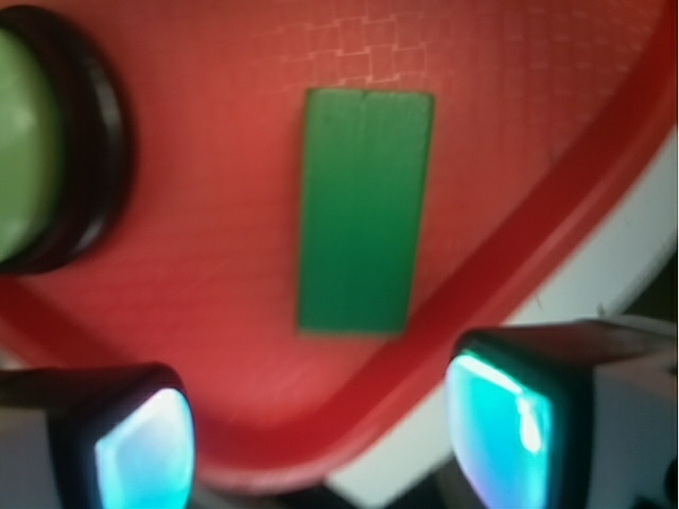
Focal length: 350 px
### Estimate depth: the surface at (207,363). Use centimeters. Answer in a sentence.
Relative to the camera, the surface at (207,363) sits at a depth of 14.2 centimeters.

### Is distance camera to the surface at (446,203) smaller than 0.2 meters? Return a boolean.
true

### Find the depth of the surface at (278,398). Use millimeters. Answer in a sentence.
The surface at (278,398) appears at a camera distance of 145 millimeters.

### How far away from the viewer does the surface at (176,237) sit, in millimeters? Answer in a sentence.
The estimated depth of the surface at (176,237) from the camera is 131 millimeters.

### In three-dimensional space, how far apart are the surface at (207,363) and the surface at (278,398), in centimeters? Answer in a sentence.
The distance from the surface at (207,363) to the surface at (278,398) is 3.3 centimeters.

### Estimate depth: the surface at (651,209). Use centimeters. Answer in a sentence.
The estimated depth of the surface at (651,209) from the camera is 13.0 centimeters.

